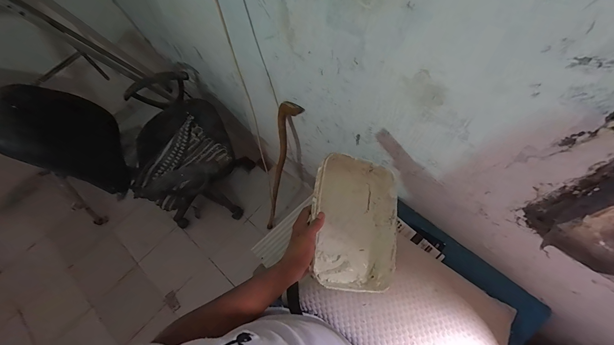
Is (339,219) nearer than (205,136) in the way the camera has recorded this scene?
Yes

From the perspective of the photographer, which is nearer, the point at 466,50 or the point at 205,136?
the point at 466,50

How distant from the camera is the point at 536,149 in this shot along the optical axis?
42.2cm

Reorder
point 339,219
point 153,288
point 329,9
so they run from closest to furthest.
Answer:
point 329,9
point 339,219
point 153,288

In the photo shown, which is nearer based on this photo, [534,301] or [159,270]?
[534,301]

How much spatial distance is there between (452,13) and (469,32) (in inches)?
1.35

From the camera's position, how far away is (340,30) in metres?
0.518

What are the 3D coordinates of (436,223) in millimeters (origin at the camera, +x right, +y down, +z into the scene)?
(395, 157, 830)

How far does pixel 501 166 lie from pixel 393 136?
0.226 meters

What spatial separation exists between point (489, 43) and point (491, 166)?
240mm

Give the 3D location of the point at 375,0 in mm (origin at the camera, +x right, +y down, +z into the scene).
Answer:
(105, -267, 420)

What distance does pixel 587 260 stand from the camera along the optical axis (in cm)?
49.2

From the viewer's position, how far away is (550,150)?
408 millimetres

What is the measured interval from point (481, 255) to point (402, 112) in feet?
1.690

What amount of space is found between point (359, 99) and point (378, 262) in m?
0.377

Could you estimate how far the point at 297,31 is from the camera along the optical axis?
59.5 centimetres

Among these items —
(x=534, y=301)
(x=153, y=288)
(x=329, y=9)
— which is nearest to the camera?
(x=329, y=9)

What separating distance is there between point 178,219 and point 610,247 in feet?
5.960

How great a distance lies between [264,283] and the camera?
46.0 centimetres

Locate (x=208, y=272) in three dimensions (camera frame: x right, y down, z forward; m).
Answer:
(-0.580, 0.594, 1.607)

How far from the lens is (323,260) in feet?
1.771

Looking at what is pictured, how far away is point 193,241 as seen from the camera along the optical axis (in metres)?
1.682

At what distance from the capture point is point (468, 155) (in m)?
0.519
